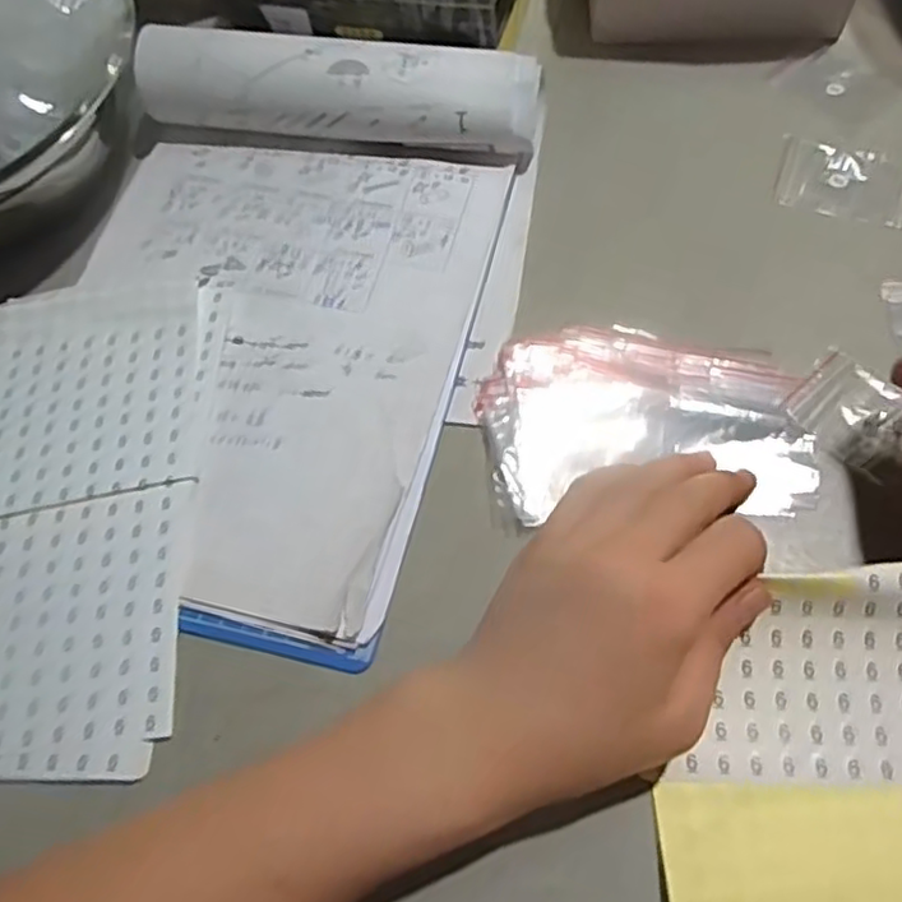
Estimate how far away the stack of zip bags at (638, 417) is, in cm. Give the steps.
Edges: (474, 415), (848, 481)
Physical size ≈ 17.1 cm
Size in the image = √((848 - 474)² + (481 - 415)²) = 380 px
Focal length ≈ 780 px
Distance from the camera = focal length · physical size / size in the image = 780 · 17.1 / 380 = 35.1 cm
